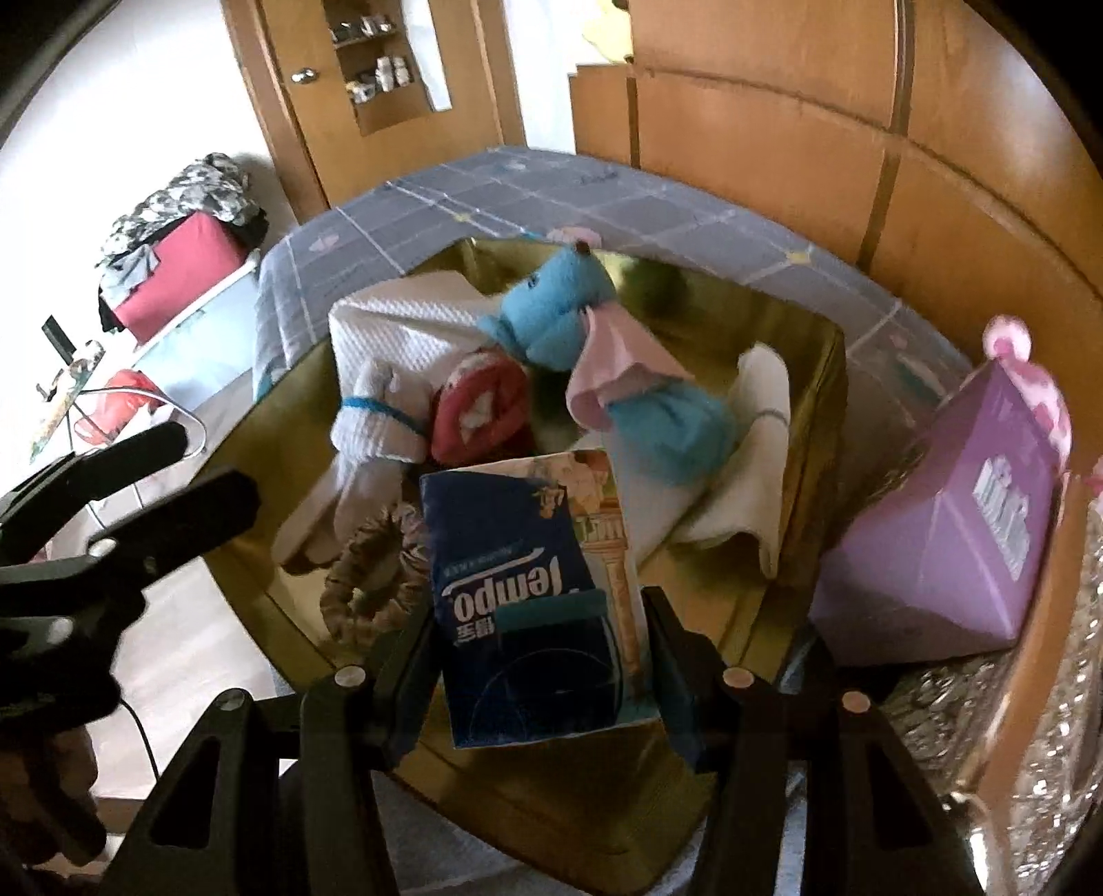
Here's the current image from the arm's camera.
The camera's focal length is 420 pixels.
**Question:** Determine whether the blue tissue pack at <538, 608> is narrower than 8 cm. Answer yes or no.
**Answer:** yes

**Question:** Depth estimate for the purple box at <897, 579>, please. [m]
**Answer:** 0.097 m

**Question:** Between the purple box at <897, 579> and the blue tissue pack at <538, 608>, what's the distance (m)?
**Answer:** 0.114 m

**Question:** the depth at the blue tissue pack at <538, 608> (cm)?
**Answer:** 9.7 cm

